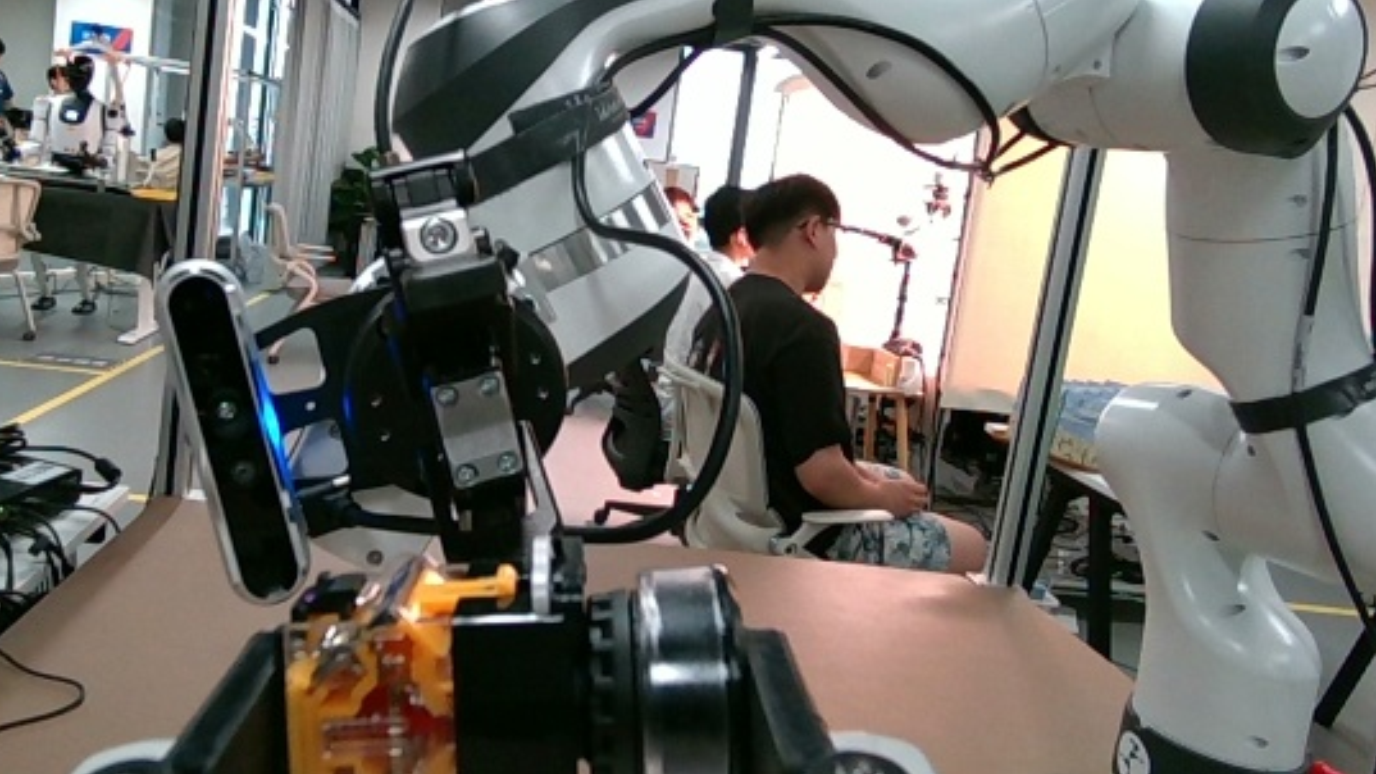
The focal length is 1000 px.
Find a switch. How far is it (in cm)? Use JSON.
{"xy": [385, 726], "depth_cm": 14.0}
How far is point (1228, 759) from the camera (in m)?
0.708
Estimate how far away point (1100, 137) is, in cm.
57.8
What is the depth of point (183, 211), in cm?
127.8
